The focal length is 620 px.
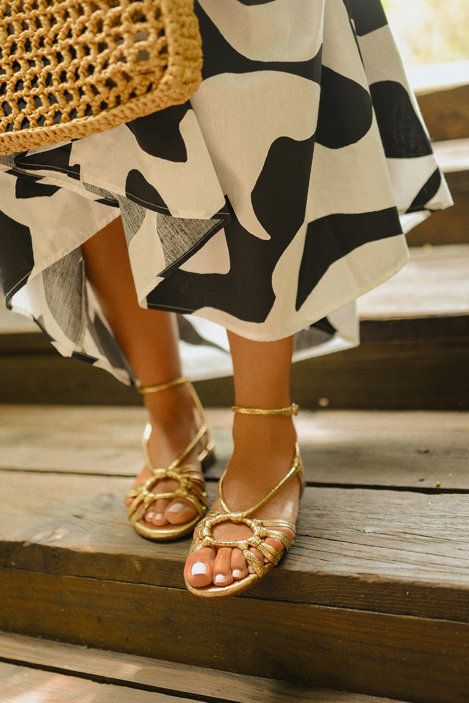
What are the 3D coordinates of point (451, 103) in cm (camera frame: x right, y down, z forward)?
(51, -58, 145)

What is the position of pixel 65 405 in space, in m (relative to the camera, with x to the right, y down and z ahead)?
(-0.35, 0.11, 1.29)

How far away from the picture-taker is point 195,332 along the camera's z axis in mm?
1016

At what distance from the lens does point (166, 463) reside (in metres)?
0.83

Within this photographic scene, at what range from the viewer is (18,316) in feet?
4.40

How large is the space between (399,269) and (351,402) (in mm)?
405

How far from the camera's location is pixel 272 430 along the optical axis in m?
0.75

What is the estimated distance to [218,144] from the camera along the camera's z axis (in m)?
0.60

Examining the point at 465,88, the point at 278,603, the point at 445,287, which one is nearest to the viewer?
the point at 278,603

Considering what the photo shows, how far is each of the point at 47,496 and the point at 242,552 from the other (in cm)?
39

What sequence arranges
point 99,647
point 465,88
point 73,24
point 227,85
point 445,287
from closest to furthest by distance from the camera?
point 73,24
point 227,85
point 99,647
point 445,287
point 465,88

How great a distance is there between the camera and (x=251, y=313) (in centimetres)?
66

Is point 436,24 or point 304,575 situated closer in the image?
point 304,575

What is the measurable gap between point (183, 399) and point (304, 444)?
0.21 meters

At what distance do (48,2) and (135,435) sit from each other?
0.73 meters

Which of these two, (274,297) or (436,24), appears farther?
(436,24)

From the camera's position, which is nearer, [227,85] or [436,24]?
[227,85]

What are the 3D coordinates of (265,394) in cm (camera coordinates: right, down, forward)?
(4, 5, 74)

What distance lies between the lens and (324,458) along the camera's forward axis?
0.90 m

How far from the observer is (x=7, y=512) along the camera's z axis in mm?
900

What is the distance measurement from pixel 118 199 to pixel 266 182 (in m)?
0.18

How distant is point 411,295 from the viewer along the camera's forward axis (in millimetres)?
1069

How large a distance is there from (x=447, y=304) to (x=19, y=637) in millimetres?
800
